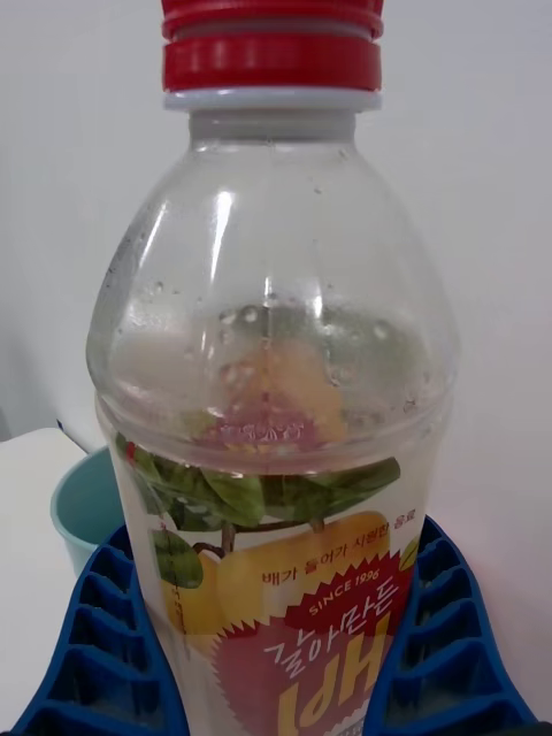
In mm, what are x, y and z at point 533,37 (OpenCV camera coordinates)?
(111, -142, 190)

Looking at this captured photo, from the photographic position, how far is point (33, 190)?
64.2 cm

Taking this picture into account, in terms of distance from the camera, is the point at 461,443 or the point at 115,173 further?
the point at 115,173

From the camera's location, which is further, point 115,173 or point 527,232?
point 115,173

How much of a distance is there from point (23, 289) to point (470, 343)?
0.812m

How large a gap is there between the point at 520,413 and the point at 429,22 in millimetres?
201

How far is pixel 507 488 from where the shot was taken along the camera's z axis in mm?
257

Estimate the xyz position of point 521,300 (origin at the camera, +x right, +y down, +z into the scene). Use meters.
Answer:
(0.124, -0.035, 0.223)

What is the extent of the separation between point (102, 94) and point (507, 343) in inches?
17.22

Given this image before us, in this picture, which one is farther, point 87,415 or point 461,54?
point 87,415

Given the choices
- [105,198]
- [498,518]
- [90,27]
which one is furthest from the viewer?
[105,198]

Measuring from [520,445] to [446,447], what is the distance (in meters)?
0.044

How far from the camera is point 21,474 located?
76.5 centimetres

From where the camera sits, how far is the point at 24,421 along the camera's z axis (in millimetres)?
1130

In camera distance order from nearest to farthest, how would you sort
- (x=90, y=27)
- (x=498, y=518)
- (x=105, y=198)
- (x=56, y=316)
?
(x=498, y=518), (x=90, y=27), (x=105, y=198), (x=56, y=316)

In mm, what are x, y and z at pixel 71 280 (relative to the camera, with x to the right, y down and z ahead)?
(-283, -130, 639)

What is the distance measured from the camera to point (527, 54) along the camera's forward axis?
19.3 centimetres

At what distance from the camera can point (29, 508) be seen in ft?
2.229

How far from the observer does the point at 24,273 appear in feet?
2.590

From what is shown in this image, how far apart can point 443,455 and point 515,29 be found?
0.721 ft

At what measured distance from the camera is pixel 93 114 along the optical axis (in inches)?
18.20

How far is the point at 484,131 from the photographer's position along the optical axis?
0.699 feet

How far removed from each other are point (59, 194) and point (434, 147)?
517 millimetres
